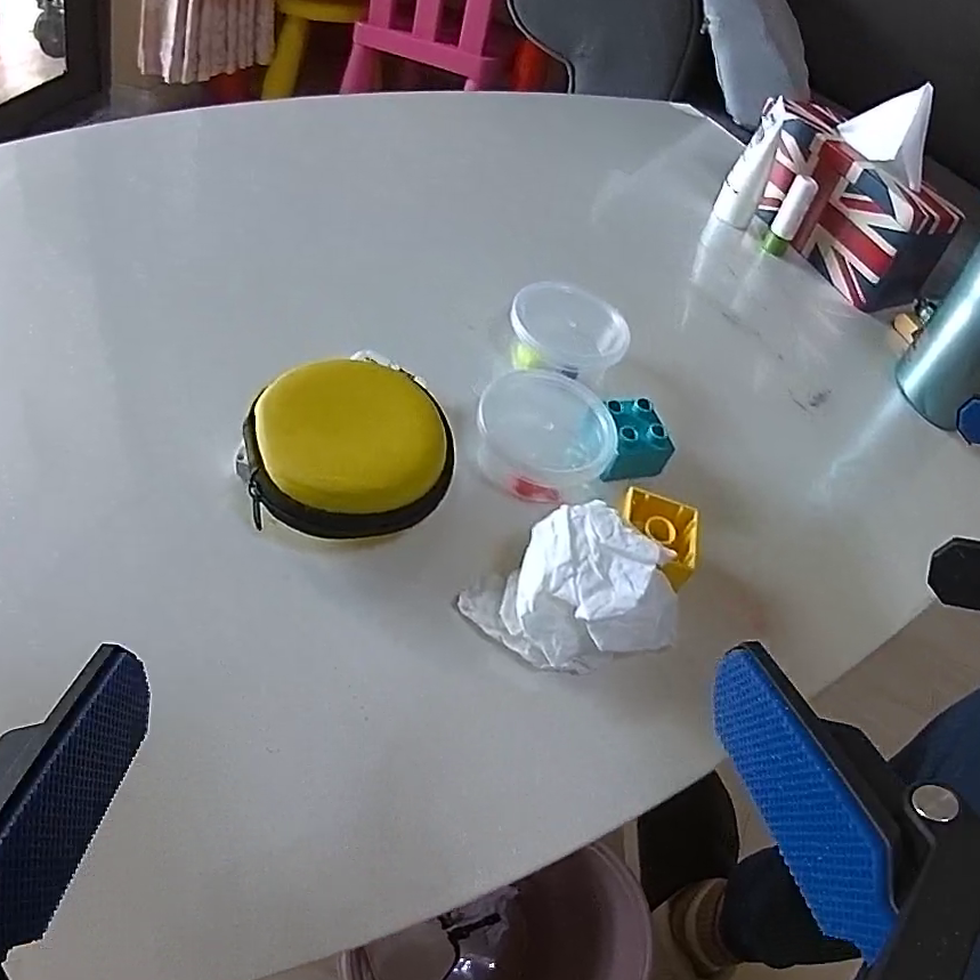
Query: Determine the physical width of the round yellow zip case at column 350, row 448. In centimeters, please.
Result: 7.6 cm.
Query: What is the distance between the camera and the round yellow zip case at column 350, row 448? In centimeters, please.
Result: 24.8 cm.
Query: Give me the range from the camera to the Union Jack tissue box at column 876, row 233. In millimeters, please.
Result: 422 mm.
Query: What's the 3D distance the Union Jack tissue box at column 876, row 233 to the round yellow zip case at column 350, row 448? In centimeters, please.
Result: 42.9 cm.
